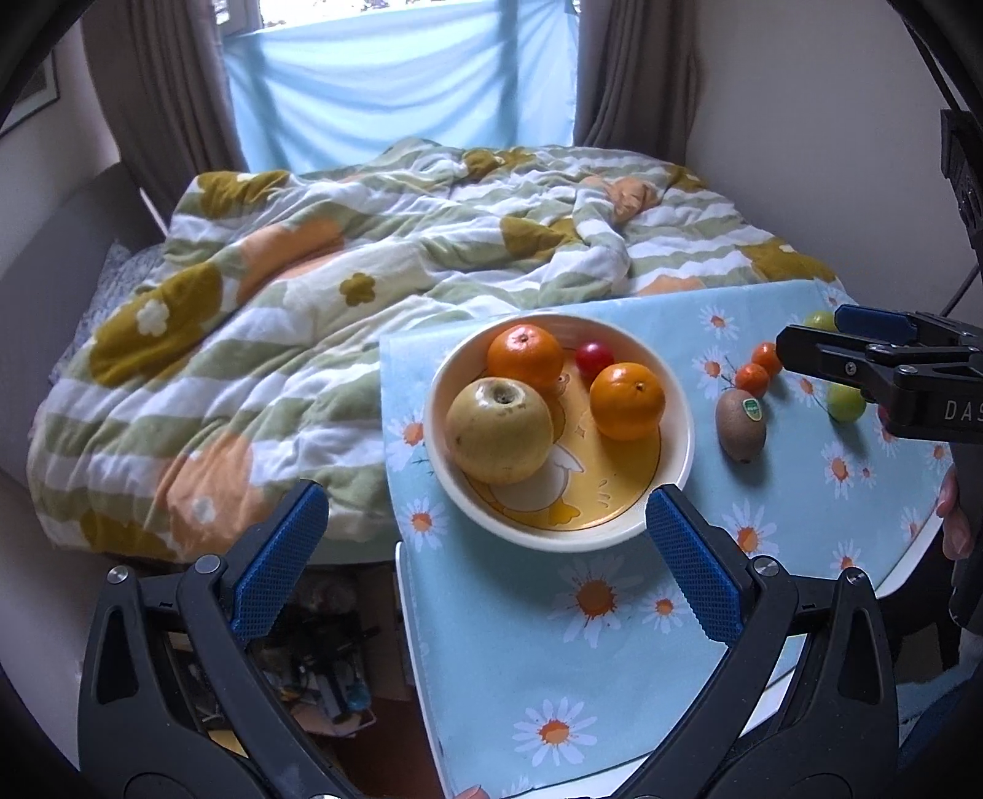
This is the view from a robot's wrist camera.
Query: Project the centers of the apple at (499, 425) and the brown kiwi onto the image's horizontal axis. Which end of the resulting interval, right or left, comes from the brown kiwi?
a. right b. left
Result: a
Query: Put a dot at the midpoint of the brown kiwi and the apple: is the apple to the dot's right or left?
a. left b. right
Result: a
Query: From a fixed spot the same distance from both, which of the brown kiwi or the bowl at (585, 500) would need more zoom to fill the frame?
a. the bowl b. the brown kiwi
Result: b
